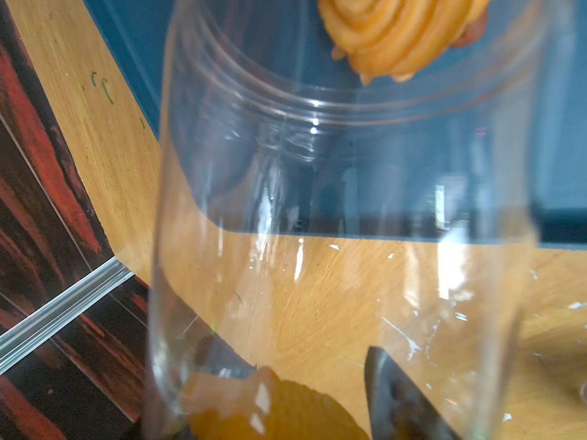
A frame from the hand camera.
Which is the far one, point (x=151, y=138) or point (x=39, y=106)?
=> It's point (x=39, y=106).
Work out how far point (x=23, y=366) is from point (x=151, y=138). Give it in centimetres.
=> Straight line: 50.8 centimetres.
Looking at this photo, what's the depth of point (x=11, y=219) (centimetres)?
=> 32.2 centimetres or so.
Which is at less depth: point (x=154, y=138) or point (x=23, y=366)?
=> It's point (x=154, y=138).
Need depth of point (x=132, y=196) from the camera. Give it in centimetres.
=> I'd say 26.7 centimetres.
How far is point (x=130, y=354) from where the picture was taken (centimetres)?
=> 46.2 centimetres or so.
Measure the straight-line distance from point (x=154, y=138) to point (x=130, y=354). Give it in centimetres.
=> About 45.2 centimetres apart.
